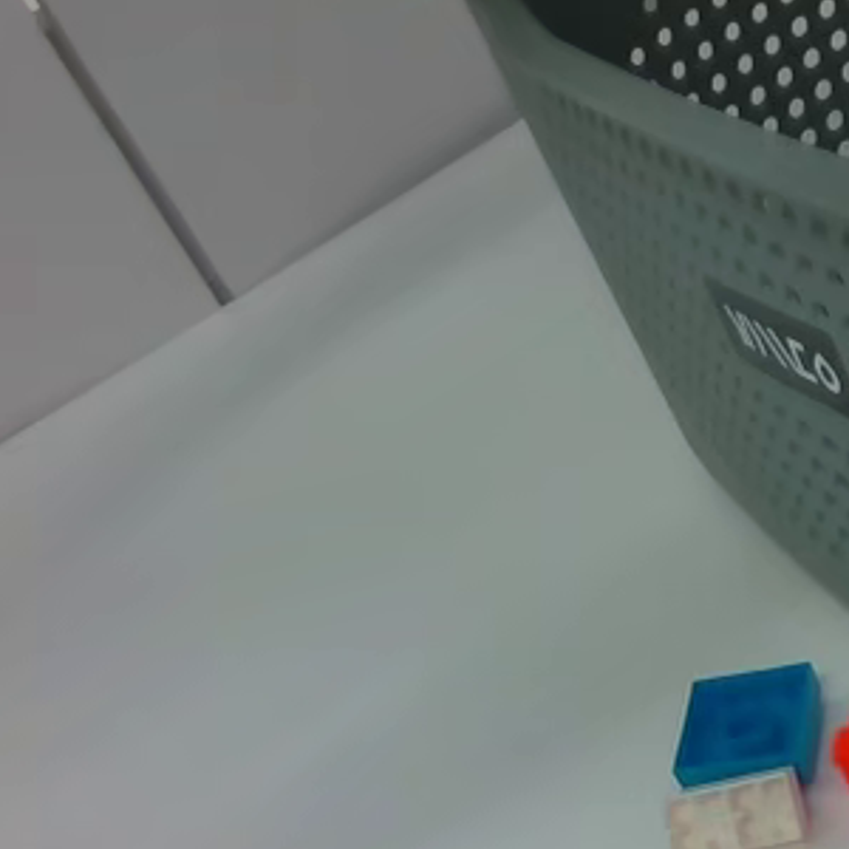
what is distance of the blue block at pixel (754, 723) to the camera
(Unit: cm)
Around 41.2 centimeters.
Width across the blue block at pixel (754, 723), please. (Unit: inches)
1.4 inches, roughly.
